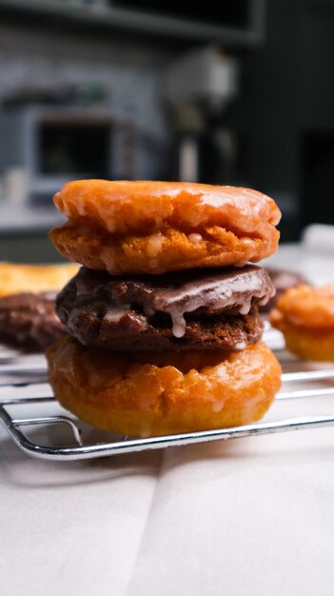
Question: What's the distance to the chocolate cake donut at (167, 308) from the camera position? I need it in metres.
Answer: 0.371 metres

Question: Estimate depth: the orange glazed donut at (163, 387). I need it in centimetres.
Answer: 38.1 centimetres

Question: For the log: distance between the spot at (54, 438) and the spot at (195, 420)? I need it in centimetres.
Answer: 5.6 centimetres

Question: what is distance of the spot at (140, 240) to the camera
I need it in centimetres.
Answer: 37.0 centimetres

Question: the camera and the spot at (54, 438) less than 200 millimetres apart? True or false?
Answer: False

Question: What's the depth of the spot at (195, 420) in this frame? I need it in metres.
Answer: 0.382 metres

